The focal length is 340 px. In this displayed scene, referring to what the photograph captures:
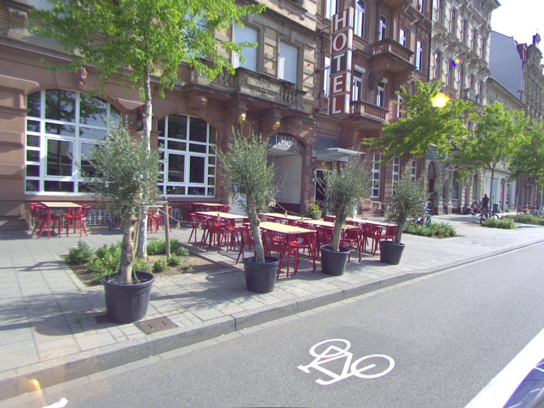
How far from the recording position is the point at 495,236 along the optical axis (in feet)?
43.9

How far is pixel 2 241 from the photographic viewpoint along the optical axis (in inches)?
284

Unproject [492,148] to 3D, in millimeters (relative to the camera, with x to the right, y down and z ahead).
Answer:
(12250, -2955, 18647)

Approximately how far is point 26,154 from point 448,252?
1150 cm

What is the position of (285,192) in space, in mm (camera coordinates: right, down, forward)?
(678, -563, 17017)

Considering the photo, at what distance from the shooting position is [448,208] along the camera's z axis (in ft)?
87.4

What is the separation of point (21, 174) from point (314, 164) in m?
11.4

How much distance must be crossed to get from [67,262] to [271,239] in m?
3.55

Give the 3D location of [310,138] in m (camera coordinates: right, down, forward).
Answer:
(1.84, -2.96, 15.80)

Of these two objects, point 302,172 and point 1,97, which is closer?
point 1,97

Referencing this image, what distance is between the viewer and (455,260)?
8.10 m

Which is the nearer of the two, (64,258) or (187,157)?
(64,258)

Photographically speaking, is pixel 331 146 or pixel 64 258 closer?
pixel 64 258

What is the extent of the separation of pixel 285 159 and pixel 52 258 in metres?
12.3

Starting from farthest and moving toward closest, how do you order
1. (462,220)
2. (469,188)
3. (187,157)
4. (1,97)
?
(469,188) → (462,220) → (187,157) → (1,97)

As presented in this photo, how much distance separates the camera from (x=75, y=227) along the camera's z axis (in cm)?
947

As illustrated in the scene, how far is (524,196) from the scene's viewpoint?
4114 centimetres

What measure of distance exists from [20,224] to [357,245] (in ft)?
28.2

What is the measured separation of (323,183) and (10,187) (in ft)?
25.8

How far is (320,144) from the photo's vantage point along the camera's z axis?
54.0 ft

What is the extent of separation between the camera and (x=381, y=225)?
888cm

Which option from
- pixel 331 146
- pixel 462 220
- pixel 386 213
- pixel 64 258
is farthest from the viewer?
pixel 462 220

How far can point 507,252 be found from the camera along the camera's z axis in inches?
394
